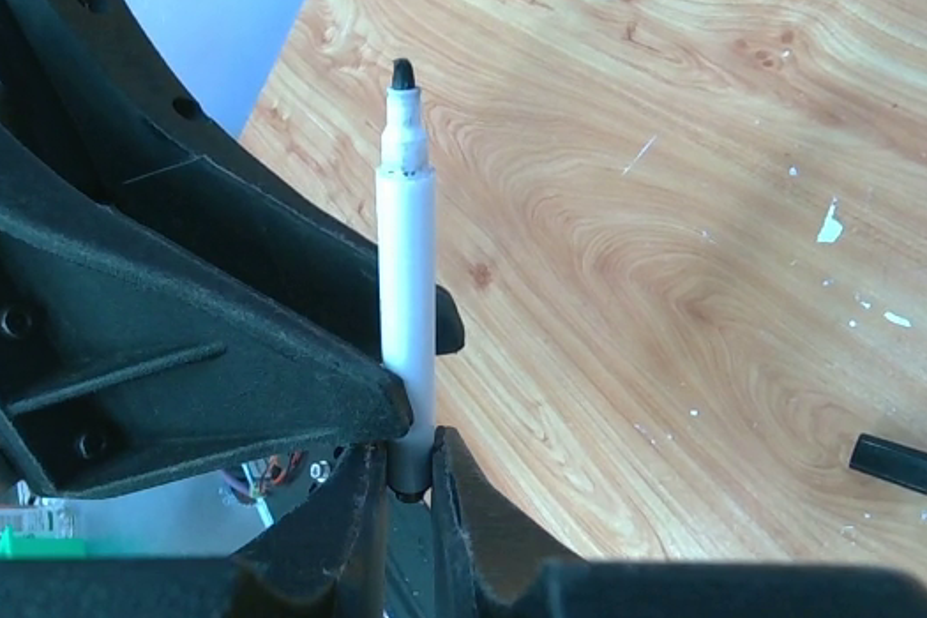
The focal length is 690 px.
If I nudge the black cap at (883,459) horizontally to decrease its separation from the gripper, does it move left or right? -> left
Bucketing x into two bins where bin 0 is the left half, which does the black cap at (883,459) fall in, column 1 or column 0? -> column 1
